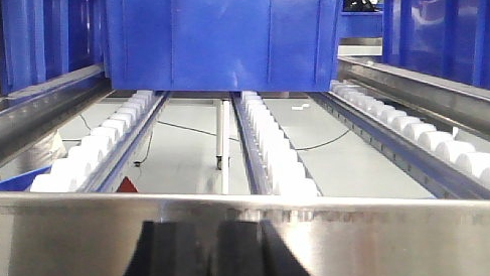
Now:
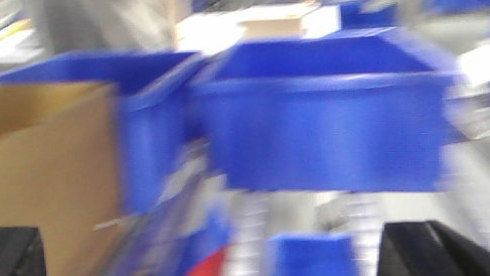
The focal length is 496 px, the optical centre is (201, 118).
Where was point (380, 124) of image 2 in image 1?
[276, 17]
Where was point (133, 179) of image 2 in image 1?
[14, 51]
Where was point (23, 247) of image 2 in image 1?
on the gripper
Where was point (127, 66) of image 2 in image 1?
out of view
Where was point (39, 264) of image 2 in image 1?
on the gripper
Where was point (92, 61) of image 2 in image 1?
out of view
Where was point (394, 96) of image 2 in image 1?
out of view
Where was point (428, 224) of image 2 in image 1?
on the gripper
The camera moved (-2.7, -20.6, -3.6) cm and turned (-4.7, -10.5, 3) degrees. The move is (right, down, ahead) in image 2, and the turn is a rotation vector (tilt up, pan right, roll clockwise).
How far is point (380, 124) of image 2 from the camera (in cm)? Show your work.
Match in image 1: (276, 17)
Lens distortion: small
With the camera's turn undone = (276, 17) rotated by (4.7, 10.5, -3) degrees = (368, -39)
Disparity in y = -39 - 124 = -163 px
Pixels from centre = -39 - 118 = -157 px
Depth = (focal length × move down - pixels from centre × move ahead) / disparity = (496 × (-20.6) - (-157) × (-3.6)) / (-163) = (-10217.6 - 565.2) / (-163) = -10782.8 / (-163) = 66.2 cm
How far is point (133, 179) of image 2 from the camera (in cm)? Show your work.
Match in image 1: (14, 51)
Lens distortion: small
With the camera's turn undone = (14, 51) rotated by (4.7, 10.5, -3) degrees = (106, 21)
Disparity in y = 21 - 179 = -158 px
Pixels from centre = 21 - 118 = -97 px
Depth = (focal length × move down - pixels from centre × move ahead) / disparity = (496 × (-20.6) - (-97) × (-3.6)) / (-158) = (-10217.6 - 349.2) / (-158) = -10566.8 / (-158) = 66.9 cm
